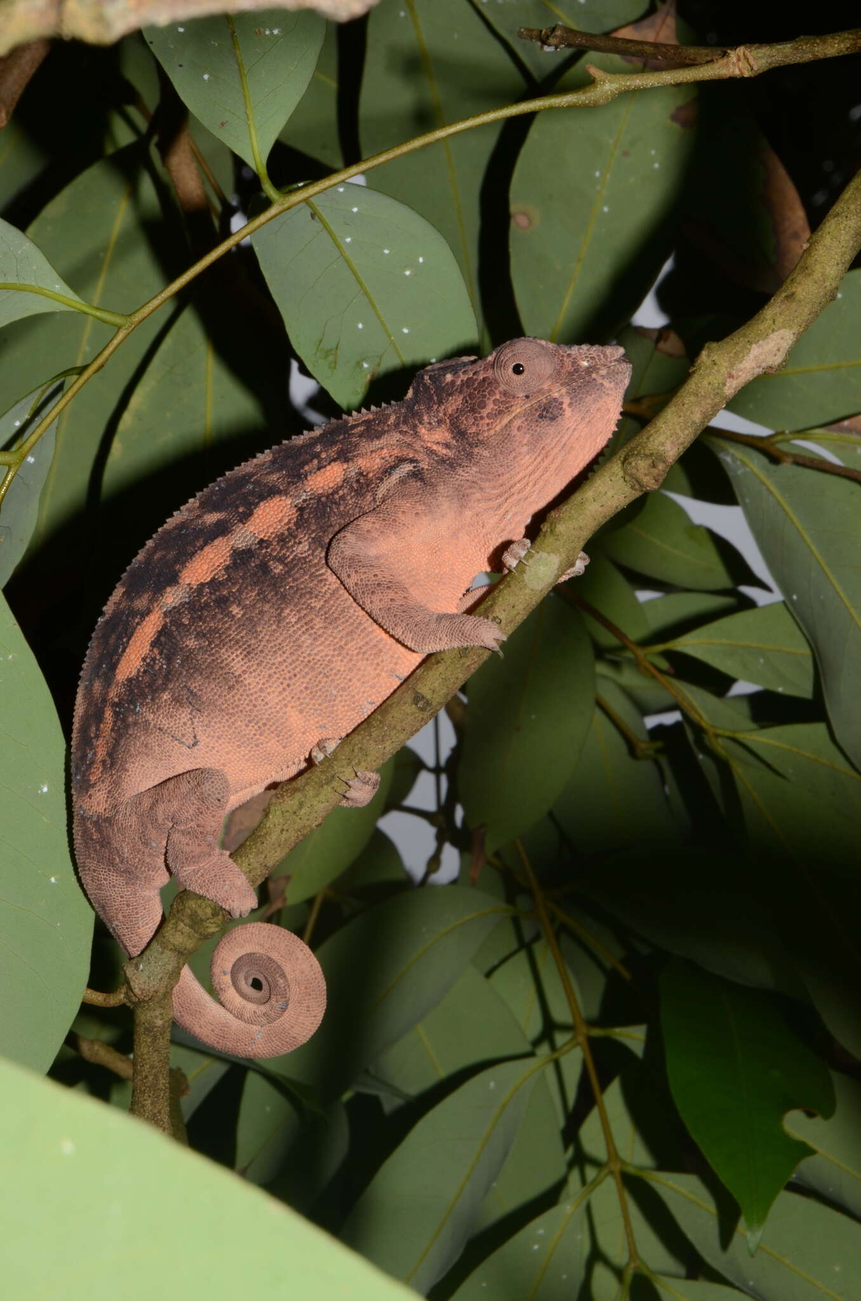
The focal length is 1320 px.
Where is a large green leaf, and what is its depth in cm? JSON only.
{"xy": [596, 206], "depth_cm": 26.2}
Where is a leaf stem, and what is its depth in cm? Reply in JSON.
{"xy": [585, 1051], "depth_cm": 31.1}
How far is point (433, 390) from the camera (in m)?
0.222
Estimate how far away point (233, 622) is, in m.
0.222
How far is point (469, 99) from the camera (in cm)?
27.7
